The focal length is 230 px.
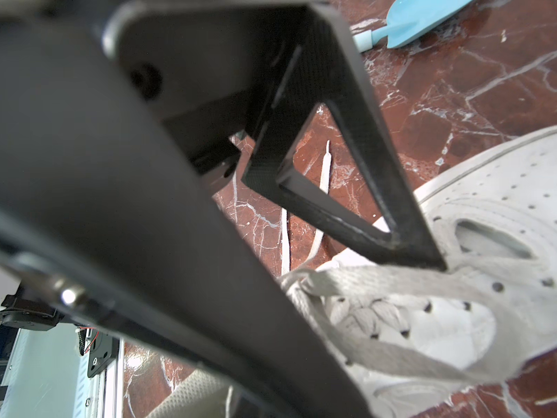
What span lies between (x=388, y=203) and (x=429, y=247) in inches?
0.71

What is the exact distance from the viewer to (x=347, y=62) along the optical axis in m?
0.066

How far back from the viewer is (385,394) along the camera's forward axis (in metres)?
0.095

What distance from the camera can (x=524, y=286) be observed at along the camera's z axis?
9.2 cm

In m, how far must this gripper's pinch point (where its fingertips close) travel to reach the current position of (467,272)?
0.086

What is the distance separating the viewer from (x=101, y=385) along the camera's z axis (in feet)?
1.098

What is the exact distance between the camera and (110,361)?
0.341 m

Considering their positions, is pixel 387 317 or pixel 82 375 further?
pixel 82 375

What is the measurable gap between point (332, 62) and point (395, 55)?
249 mm

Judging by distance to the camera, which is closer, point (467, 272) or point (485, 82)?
point (467, 272)

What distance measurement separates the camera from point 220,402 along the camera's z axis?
0.071 meters

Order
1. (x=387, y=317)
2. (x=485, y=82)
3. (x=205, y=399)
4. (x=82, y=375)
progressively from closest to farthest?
(x=205, y=399) < (x=387, y=317) < (x=485, y=82) < (x=82, y=375)

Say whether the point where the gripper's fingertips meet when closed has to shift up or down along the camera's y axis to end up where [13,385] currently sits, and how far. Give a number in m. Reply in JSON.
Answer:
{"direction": "down", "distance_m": 0.351}

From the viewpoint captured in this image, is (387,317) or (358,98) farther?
(387,317)

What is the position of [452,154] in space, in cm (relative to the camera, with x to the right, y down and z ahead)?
(13.5, -4.0, 19.1)

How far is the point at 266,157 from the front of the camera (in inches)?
3.79

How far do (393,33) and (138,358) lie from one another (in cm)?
48.9

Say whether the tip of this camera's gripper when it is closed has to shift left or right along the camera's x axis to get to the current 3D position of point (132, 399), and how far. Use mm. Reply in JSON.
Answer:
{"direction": "left", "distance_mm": 181}

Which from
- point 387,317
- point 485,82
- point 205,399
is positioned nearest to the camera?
point 205,399

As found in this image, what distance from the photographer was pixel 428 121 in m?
0.212

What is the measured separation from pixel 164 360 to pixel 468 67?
1.394 ft

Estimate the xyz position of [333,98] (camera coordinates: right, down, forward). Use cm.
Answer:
(1.6, -3.1, 7.1)

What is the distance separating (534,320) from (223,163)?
13.3cm

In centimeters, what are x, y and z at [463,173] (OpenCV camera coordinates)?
(10.7, -1.9, 14.2)

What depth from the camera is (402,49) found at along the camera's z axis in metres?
0.257

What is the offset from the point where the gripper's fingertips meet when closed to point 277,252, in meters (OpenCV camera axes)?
(0.004, -0.008, 0.156)

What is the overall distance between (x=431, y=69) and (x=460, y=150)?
90mm
